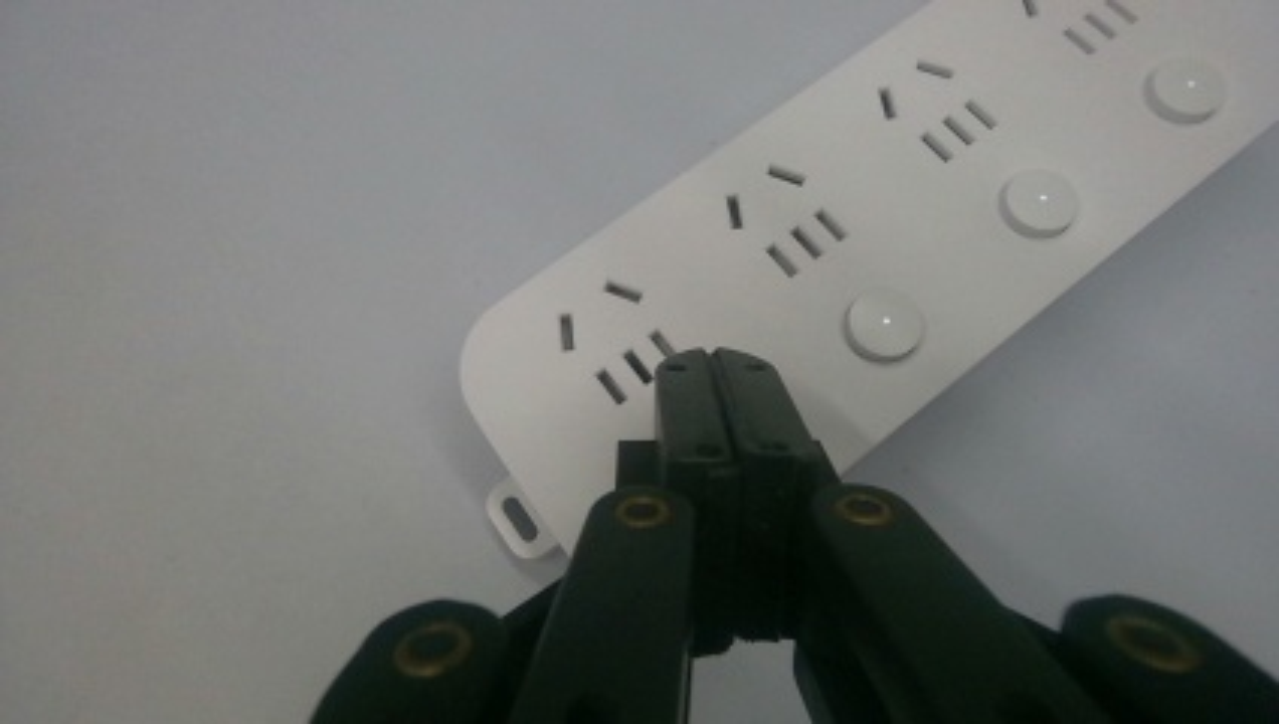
### Compared with 3.6 cm, is the round button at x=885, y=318 wider? Reply YES or NO.
NO

### Picture the camera frozen in place: which way must the white plastic power strip move to reach the horizontal centre of the image?
left

### the spot where the round button at x=885, y=318 is: what camera-relative move (left/right, up/down, forward/back) gets the white plastic power strip at x=891, y=221 there?
left 0.4 cm, then down 2.0 cm, then back 0.7 cm

